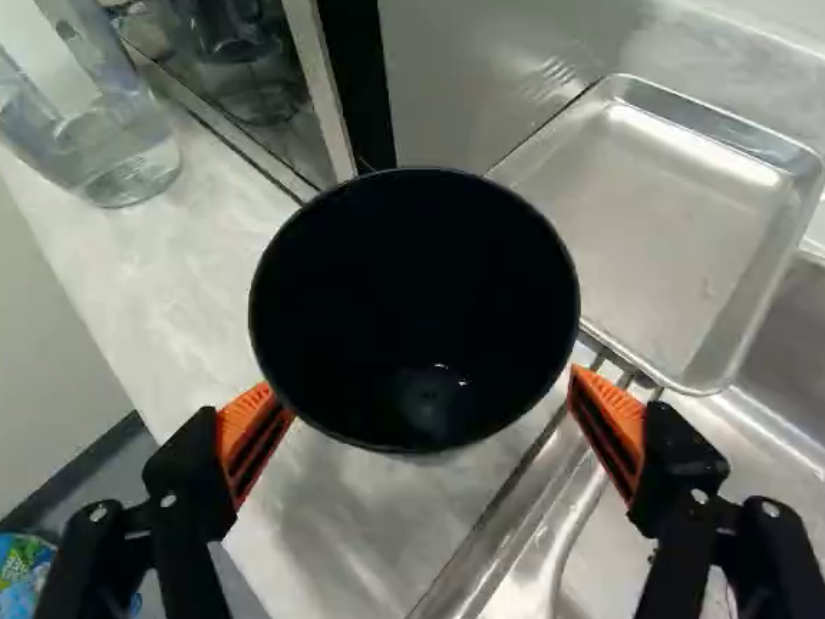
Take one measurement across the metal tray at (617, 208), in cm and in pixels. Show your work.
True size ≈ 23.3 cm
Opposite edges: (508, 156), (775, 285)
Apparent size = √((775 - 508)² + (285 - 156)²) = 297 px
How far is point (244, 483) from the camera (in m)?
0.13
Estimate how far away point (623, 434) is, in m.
0.13
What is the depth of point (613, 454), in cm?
13.6
